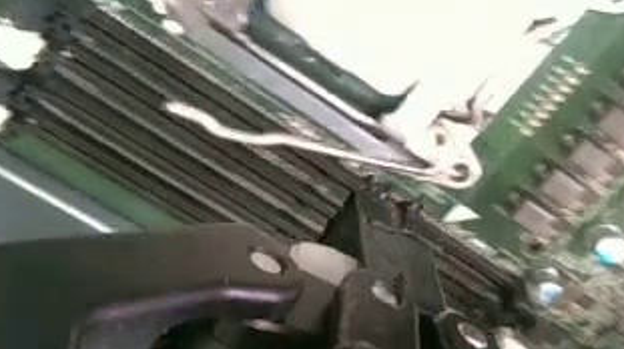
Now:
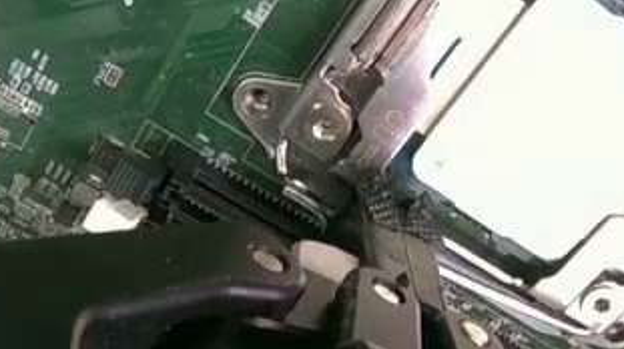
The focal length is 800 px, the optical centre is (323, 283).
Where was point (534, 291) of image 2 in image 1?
[383, 130]
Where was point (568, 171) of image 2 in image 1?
[398, 13]
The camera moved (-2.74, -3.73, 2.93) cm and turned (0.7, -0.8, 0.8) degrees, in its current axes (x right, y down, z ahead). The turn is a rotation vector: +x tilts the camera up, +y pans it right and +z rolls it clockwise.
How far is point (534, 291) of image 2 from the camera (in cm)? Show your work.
Same point in image 1: (383, 130)
Lens distortion: small
With the camera's turn undone = (383, 130) rotated by (-0.7, 0.8, -0.8) degrees = (392, 139)
Parallax in y = 139 - 291 = -152 px
Pixels from centre = 139 - 283 = -144 px
Depth = (focal length * move down - pixels from centre * move ahead) / parallax = (800 * (-3.73) - (-144) * 2.93) / (-152) = (-2984 - (-421.92)) / (-152) = -2562.08 / (-152) = 16.9 cm
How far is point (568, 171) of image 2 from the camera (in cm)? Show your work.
Same point in image 1: (398, 13)
Lens distortion: small
With the camera's turn undone = (398, 13) rotated by (-0.7, 0.8, -0.8) degrees = (405, 22)
Parallax in x = 405 - 568 = -163 px
Pixels from centre = 405 - 323 = 82 px
Depth = (focal length * move right - pixels from centre * move ahead) / parallax = (800 * (-2.74) - 82 * 2.93) / (-163) = (-2192 - 240.26) / (-163) = -2432.26 / (-163) = 14.9 cm
